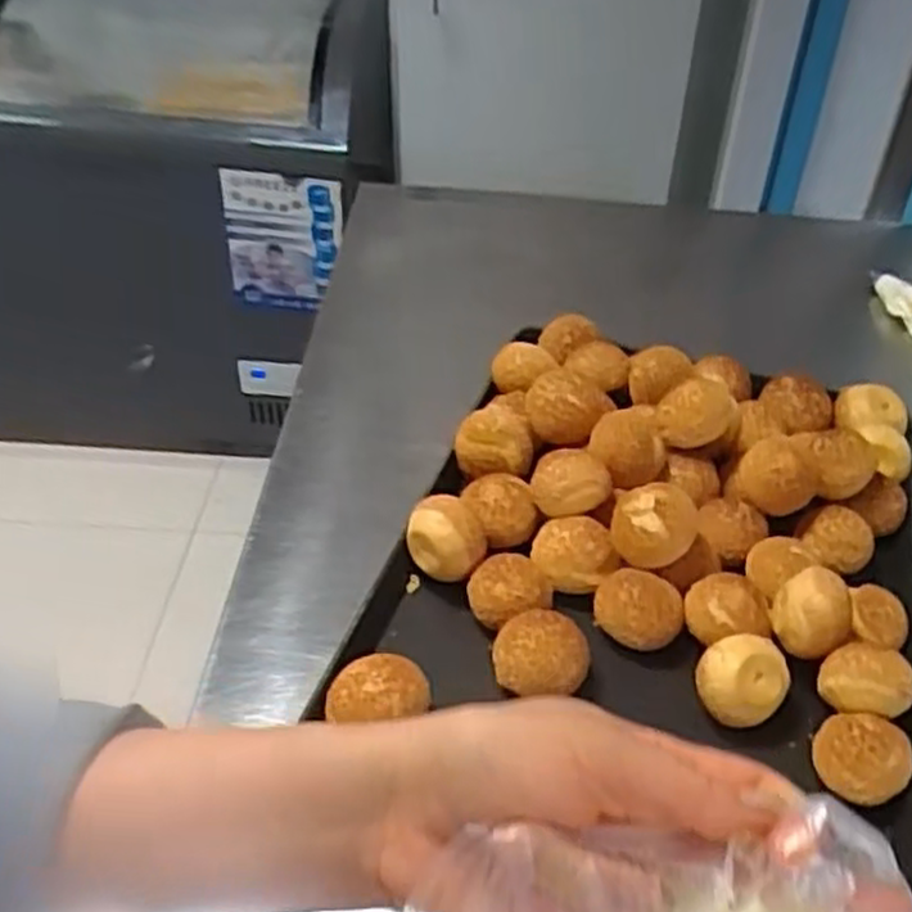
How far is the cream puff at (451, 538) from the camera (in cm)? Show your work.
Endpoints: (446, 494), (446, 584)
Physical span ≈ 7.0 cm
Span in pixels = 584 − 494 = 90 px
Focal length ≈ 960 px
Depth = focal length × physical span ÷ span in pixels = 960 × 7.0 ÷ 90 = 74.7 cm
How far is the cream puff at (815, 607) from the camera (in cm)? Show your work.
Endpoints: (811, 565), (811, 661)
Physical span ≈ 7.0 cm
Span in pixels = 661 − 565 = 96 px
Depth = focal length × physical span ÷ span in pixels = 960 × 7.0 ÷ 96 = 70.0 cm
